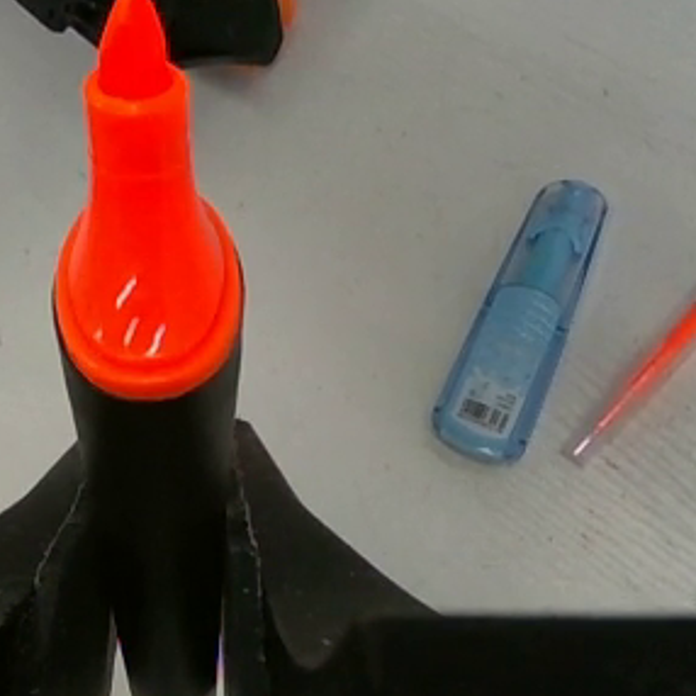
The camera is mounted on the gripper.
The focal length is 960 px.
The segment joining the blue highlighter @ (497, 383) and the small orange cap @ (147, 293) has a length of 8.1 in.
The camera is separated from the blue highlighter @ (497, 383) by 10.4 in.
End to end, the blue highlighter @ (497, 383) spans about 3.4 in.
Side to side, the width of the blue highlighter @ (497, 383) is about 0.9 in.
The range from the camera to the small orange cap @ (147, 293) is 3.1 in.
